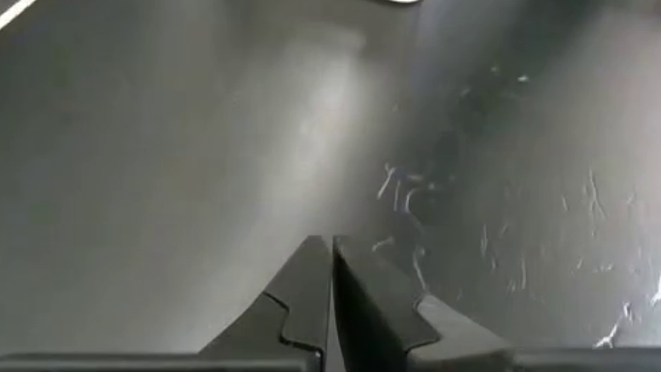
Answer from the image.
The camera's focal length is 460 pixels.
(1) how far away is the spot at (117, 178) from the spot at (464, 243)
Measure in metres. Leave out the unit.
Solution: 0.177
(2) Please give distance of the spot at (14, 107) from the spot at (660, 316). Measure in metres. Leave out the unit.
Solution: 0.347
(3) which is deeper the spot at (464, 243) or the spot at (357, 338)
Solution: spot at (464, 243)
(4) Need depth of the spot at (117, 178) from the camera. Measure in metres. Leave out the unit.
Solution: 0.219
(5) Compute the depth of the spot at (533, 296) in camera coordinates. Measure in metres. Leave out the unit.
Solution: 0.233
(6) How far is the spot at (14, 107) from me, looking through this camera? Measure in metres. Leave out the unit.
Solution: 0.227
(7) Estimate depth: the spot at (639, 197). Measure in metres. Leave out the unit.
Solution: 0.280
